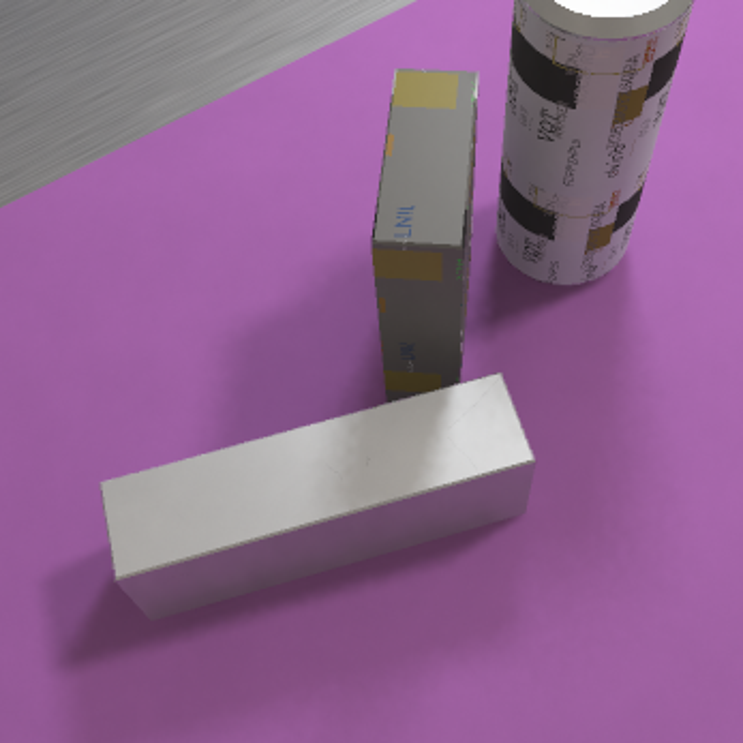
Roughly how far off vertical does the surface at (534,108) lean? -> approximately 0°
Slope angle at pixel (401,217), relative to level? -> approximately 0°
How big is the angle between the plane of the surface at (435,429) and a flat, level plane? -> approximately 0°
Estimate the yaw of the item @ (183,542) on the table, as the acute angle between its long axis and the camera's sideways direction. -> approximately 16°
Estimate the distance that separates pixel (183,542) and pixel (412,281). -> approximately 10.6 centimetres
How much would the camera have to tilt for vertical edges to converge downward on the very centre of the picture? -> approximately 29°
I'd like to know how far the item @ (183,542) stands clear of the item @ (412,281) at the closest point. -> approximately 1.0 centimetres
